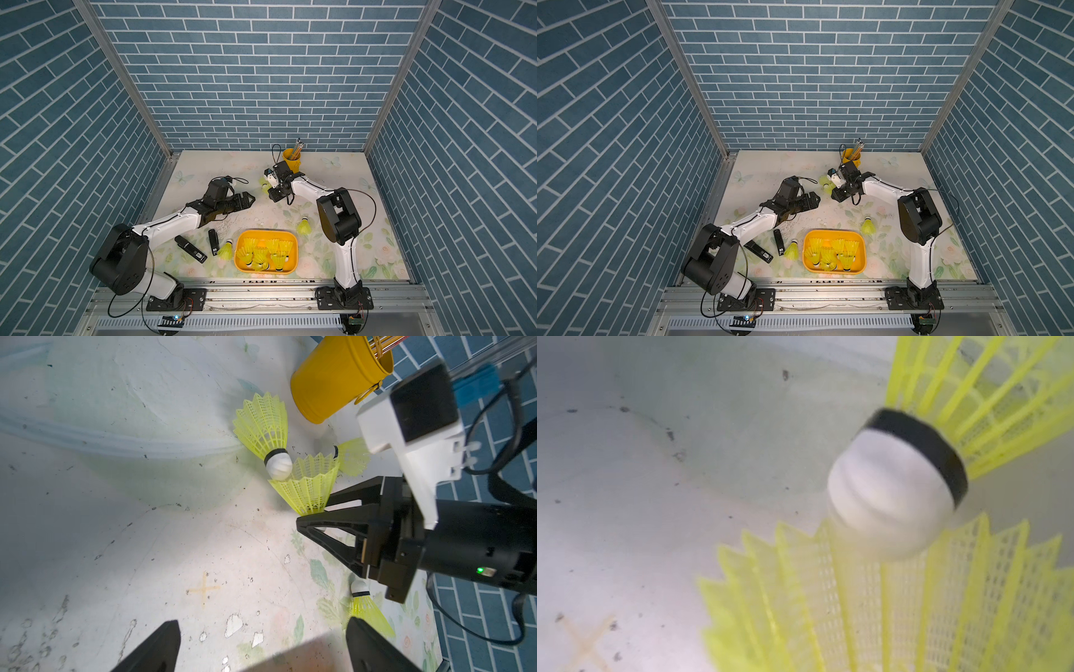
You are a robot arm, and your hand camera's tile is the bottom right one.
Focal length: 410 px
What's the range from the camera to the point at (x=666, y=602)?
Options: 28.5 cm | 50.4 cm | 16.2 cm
16.2 cm
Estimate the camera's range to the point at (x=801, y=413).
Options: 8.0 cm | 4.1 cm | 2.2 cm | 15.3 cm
15.3 cm
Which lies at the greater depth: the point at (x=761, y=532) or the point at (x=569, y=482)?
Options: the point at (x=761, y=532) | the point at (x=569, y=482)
the point at (x=569, y=482)
